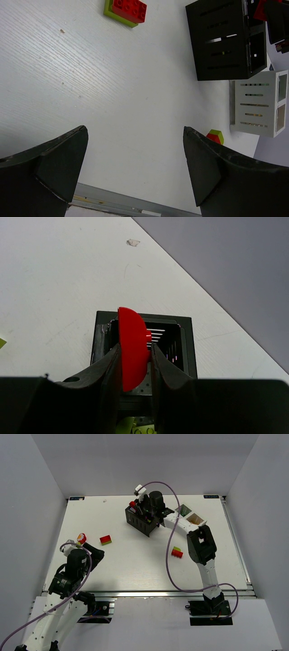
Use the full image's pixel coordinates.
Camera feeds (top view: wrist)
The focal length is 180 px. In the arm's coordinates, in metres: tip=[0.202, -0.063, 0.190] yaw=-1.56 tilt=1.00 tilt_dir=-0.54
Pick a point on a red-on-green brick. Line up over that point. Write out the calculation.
Red-on-green brick: pixel (128, 10)
Where the gripper would land: (68, 112)
Gap right in the picture ≈ 0.086 m
Gap up in the picture ≈ 0.170 m
Picture right, in the arm's axes = (cos(yaw), sin(yaw)) = (cos(-1.56), sin(-1.56)) = (0.011, -1.000)
Picture up, in the arm's axes = (-sin(yaw), cos(yaw)) = (1.000, 0.011)
Move = gap right × picture right + gap up × picture up = 0.086 × (0.011, -1.000) + 0.170 × (1.000, 0.011) = (0.171, -0.084) m
Target = tip + move = (0.202, -0.063) + (0.171, -0.084) = (0.373, -0.147) m
Distance to move = √(0.171² + (-0.084)²) = 0.191 m
Lined up before the move (within 0.02 m)? 0.191 ≥ 0.02, so no
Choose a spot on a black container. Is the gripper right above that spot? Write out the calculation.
Black container: pixel (223, 41)
Where the gripper would land: (68, 112)
Gap right in the picture ≈ 0.304 m
Gap up in the picture ≈ 0.147 m
Picture right, in the arm's axes = (cos(yaw), sin(yaw)) = (cos(-1.56), sin(-1.56)) = (0.011, -1.000)
Picture up, in the arm's axes = (-sin(yaw), cos(yaw)) = (1.000, 0.011)
Move = gap right × picture right + gap up × picture up = 0.304 × (0.011, -1.000) + 0.147 × (1.000, 0.011) = (0.150, -0.302) m
Target = tip + move = (0.202, -0.063) + (0.150, -0.302) = (0.352, -0.365) m
Distance to move = √(0.150² + (-0.302)²) = 0.337 m
Lined up (within 0.02 m)? 0.337 ≥ 0.02, so no
